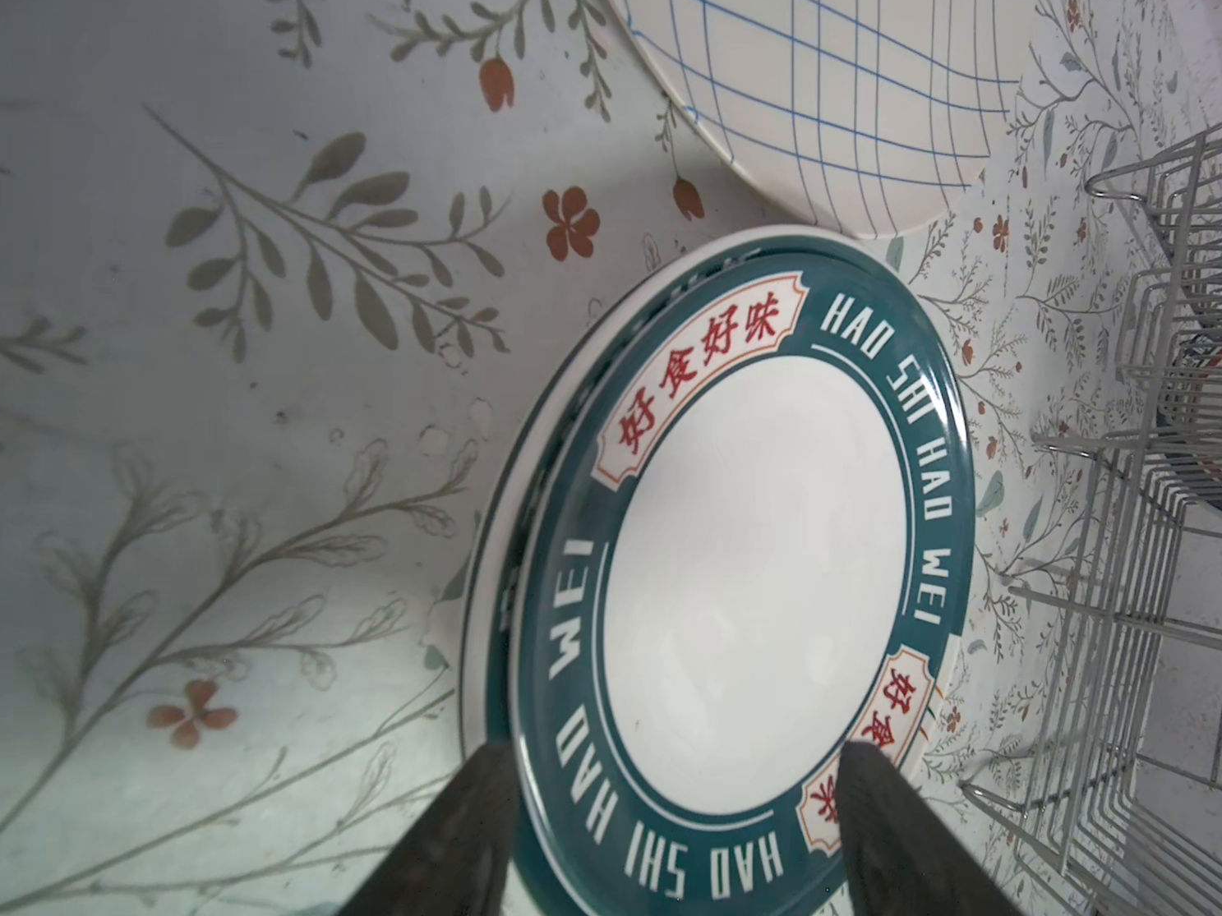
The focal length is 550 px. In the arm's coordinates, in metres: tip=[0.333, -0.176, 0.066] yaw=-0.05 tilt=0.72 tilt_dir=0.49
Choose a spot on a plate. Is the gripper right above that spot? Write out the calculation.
Plate: at (846, 80)
Spot straight below the gripper: (584, 678)
Error right in the picture ≈ 0.109 m
Error up in the picture ≈ 0.157 m
Picture right, in the arm's axes = (cos(yaw), sin(yaw)) = (cos(-0.05), sin(-0.05)) = (0.999, -0.050)
Picture up, in the arm's axes = (-sin(yaw), cos(yaw)) = (0.050, 0.999)
Move = error right · picture right + error up · picture up = 0.109 · (0.999, -0.050) + 0.157 · (0.050, 0.999) = (0.117, 0.151) m
New position = tip + move = (0.333, -0.176) + (0.117, 0.151) = (0.450, -0.025) m
Distance to move = √(0.117² + 0.151²) = 0.191 m
Lined up (within 0.02 m)? 0.191 ≥ 0.02, so no
